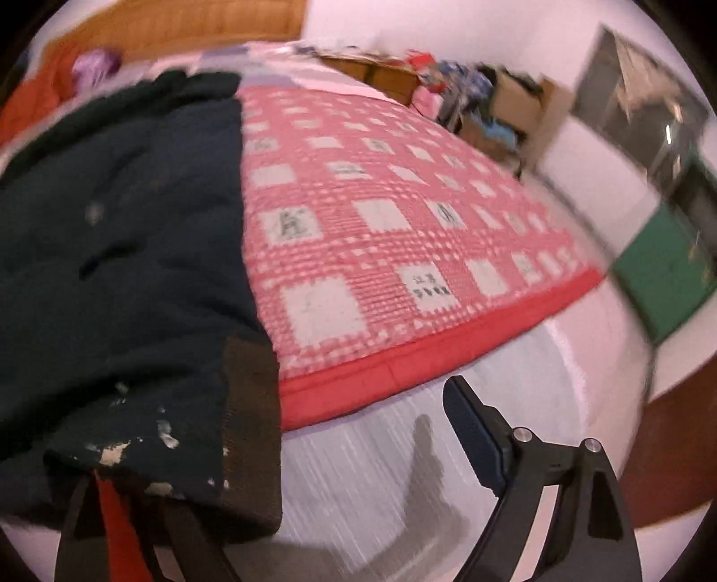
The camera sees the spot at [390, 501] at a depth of 10.8 cm.
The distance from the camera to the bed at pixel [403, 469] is 12.0 cm.
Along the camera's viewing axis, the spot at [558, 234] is 38.6 cm out.
